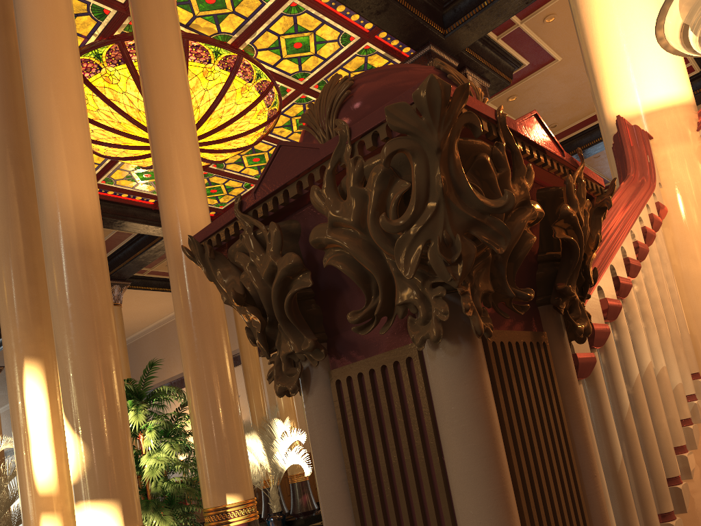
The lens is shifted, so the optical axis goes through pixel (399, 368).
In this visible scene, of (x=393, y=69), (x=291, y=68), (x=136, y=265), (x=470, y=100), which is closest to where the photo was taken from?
(x=470, y=100)

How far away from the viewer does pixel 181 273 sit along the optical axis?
4217mm

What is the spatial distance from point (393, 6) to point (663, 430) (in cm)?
668

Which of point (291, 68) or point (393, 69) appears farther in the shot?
point (291, 68)

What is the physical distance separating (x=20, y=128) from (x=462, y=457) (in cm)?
498

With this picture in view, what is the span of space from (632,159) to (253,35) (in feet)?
21.3

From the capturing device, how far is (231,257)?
2.68 ft

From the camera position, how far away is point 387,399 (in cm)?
74

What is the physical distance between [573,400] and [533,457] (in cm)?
15

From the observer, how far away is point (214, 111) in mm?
7649

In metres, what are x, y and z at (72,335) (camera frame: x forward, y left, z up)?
(3.51, 1.92, 0.20)

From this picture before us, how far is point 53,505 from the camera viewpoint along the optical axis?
3933 millimetres

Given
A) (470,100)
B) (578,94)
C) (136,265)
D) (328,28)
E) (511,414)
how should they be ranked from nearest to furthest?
(470,100) < (511,414) < (328,28) < (578,94) < (136,265)

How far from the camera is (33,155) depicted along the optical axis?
3704mm

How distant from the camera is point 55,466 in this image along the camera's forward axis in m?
3.99

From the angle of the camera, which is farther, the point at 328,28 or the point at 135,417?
the point at 328,28

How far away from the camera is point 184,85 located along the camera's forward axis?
177 inches

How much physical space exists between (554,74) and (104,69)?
6394 mm

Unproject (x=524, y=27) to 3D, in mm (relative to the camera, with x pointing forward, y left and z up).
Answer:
(7957, -1629, 4571)

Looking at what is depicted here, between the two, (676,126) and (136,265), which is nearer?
(676,126)

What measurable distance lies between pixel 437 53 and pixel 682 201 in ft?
21.0

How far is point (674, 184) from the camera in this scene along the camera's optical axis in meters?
2.17

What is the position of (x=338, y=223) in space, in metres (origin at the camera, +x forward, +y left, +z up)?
(0.68, 0.07, 0.17)
